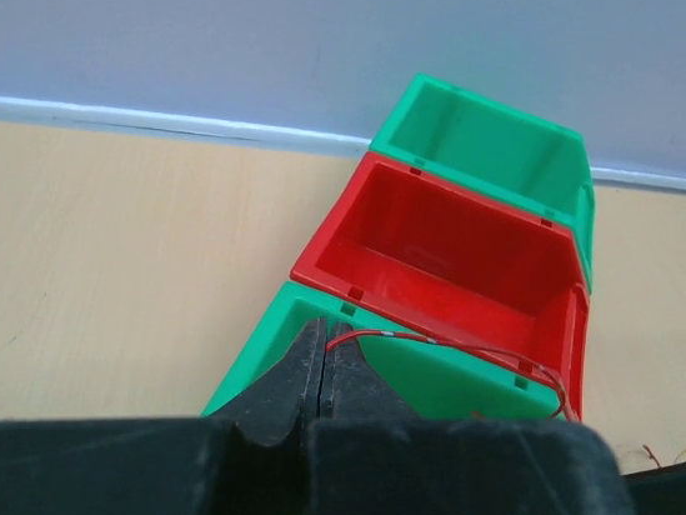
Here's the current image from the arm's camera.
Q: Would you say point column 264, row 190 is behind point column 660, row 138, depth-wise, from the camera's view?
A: no
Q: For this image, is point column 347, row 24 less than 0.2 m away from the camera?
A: no
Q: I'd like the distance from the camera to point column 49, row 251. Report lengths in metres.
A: 0.321 m
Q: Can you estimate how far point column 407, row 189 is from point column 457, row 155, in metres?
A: 0.126 m
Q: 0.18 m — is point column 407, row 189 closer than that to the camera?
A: no
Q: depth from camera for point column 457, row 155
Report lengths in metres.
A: 0.420 m
